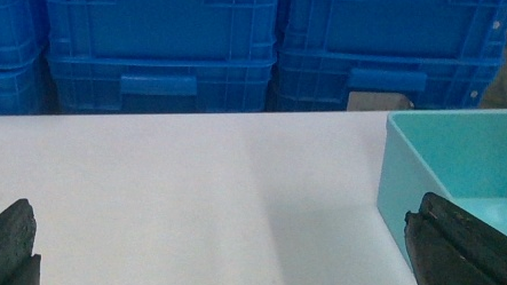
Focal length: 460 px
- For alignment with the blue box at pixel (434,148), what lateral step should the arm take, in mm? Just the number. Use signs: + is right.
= +226
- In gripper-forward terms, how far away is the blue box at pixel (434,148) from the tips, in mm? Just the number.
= 276
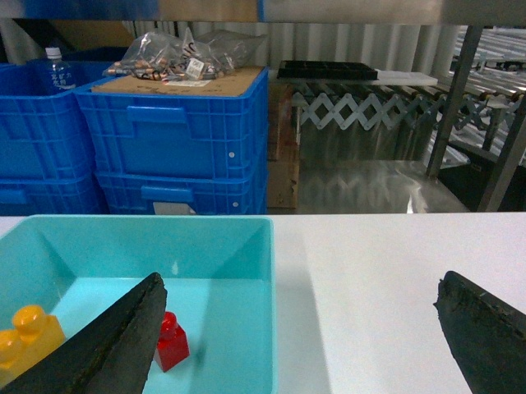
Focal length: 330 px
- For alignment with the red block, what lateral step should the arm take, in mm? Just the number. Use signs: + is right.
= -108
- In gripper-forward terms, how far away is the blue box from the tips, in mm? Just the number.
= 275
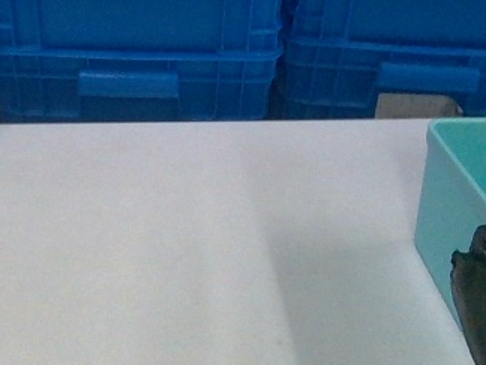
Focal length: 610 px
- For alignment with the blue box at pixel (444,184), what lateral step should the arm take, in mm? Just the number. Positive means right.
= +174
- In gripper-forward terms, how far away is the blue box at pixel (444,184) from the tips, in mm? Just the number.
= 237
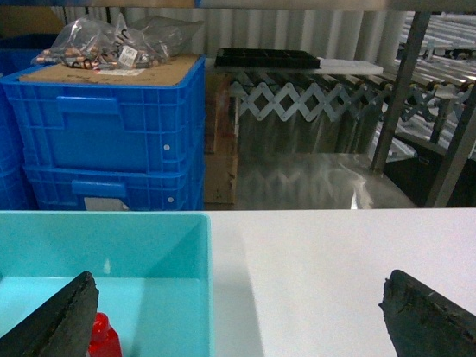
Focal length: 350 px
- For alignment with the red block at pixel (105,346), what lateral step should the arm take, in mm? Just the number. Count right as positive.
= -107
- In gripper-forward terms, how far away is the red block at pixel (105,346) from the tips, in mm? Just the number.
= 142
